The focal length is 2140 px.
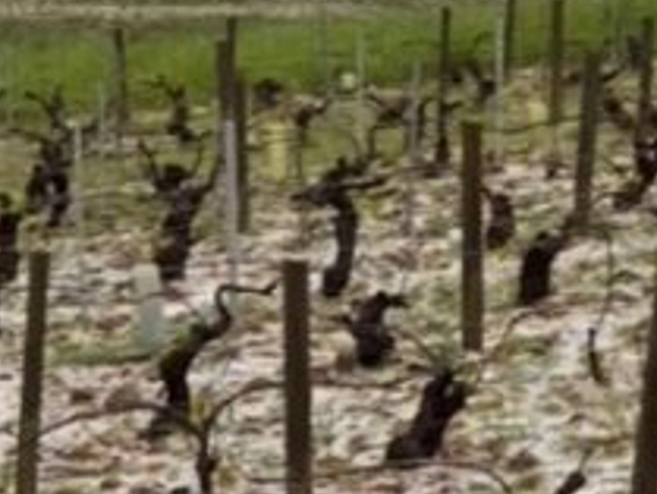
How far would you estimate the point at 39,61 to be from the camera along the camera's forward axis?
1136 inches

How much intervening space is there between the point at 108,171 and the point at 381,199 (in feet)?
12.6

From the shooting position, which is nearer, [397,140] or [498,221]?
[498,221]

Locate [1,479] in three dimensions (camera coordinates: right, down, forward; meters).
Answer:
(-1.52, 1.09, 10.29)

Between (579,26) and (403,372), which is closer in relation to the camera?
(403,372)

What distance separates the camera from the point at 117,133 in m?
20.1

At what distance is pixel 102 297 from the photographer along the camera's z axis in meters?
14.3

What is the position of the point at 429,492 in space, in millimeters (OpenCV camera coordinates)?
(434, 1056, 9263)

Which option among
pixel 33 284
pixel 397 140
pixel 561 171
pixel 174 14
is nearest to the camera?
pixel 33 284

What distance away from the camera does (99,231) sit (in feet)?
54.6

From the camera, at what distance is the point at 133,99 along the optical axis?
81.9 ft

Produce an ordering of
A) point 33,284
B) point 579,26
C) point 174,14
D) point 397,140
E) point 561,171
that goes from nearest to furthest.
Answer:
point 33,284
point 561,171
point 397,140
point 579,26
point 174,14

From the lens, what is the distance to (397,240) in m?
15.1

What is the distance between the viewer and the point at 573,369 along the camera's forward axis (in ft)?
36.5

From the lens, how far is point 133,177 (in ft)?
62.9

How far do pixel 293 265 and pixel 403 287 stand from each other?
523 cm

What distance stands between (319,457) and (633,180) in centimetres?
536

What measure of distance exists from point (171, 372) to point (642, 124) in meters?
6.50

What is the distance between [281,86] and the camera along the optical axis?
23012 millimetres

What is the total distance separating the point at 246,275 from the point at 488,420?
439cm

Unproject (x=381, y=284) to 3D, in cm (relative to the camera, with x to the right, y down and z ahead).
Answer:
(34, 24, 1376)

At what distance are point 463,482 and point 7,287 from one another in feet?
19.8
